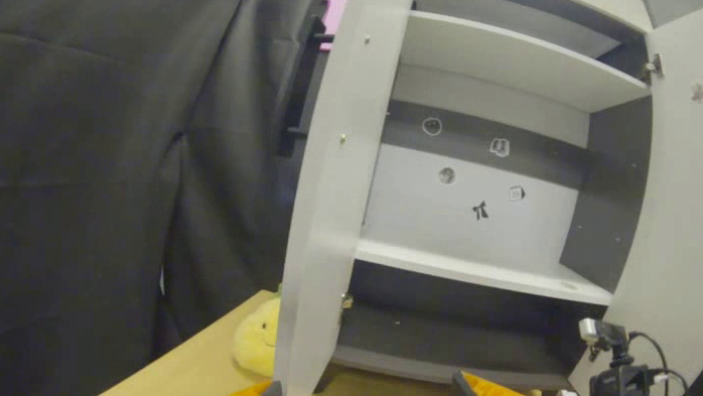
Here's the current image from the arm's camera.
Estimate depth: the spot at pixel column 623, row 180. 43.7 cm
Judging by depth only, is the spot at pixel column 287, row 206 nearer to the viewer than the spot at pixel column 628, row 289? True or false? False
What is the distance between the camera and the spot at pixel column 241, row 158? 84.1 cm
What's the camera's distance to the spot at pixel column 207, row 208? 86.1 cm
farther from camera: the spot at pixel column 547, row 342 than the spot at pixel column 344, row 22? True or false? True
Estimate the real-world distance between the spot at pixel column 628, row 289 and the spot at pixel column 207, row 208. 100.8 cm
